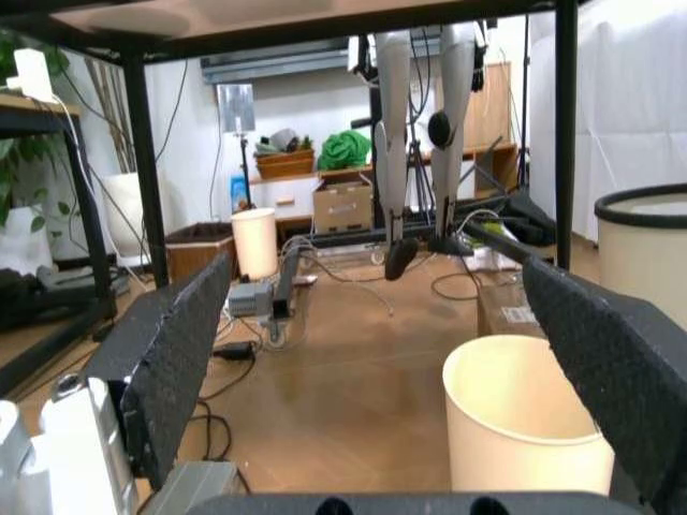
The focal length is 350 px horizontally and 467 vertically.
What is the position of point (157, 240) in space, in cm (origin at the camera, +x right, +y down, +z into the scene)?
(-52.6, -3.8, 97.7)

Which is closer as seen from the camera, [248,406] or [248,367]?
[248,406]

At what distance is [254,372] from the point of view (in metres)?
1.131

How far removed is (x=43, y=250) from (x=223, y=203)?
1.174 m

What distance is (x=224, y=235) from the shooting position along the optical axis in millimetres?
1942

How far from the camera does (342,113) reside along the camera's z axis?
8.269ft

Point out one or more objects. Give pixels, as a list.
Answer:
- cream bucket (526,424)

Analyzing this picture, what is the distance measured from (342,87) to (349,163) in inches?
19.63

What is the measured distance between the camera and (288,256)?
1637 millimetres

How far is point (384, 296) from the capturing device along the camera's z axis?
1549 mm

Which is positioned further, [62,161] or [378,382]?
[62,161]

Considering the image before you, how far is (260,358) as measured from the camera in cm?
119.9

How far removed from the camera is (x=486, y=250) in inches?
65.22

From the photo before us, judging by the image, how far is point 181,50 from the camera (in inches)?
35.70

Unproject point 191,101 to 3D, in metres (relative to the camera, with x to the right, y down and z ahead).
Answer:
(-1.089, -0.848, 2.485)

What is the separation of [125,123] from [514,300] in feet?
8.247

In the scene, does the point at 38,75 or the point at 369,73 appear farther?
the point at 38,75

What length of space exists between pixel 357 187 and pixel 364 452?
1462mm
